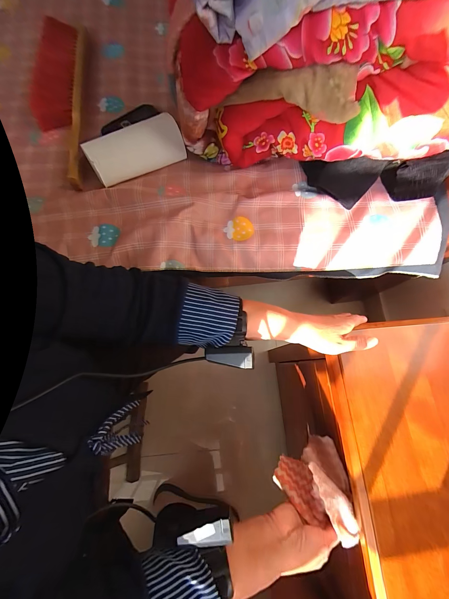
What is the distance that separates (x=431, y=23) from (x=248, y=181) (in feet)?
0.870

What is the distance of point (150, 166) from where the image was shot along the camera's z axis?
1.432ft

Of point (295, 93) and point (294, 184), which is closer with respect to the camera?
point (295, 93)

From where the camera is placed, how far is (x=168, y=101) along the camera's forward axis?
0.500m

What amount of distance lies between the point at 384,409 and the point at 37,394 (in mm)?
429

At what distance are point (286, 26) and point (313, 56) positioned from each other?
51 millimetres

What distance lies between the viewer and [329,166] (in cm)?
41.9

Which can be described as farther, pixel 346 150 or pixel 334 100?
pixel 346 150

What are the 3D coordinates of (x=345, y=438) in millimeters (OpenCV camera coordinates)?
(178, 204, 362)

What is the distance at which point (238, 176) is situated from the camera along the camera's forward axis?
44.1cm

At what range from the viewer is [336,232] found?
415 millimetres

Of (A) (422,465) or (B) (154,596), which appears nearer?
(B) (154,596)

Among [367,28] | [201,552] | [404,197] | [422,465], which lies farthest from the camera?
[404,197]

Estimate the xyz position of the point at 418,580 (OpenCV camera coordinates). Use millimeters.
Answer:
(246, 356, 311)

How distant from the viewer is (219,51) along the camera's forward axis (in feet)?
0.959

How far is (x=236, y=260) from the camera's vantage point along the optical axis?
1.362 feet

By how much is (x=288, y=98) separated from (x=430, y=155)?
0.250 m

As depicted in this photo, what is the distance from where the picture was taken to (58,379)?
0.816 feet

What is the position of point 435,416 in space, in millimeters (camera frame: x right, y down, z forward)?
(315, 175, 367)

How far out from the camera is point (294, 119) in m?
0.373

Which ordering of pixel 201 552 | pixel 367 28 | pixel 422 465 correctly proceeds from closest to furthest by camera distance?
pixel 367 28, pixel 201 552, pixel 422 465

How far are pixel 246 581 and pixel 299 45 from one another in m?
0.620

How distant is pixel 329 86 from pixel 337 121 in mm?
40
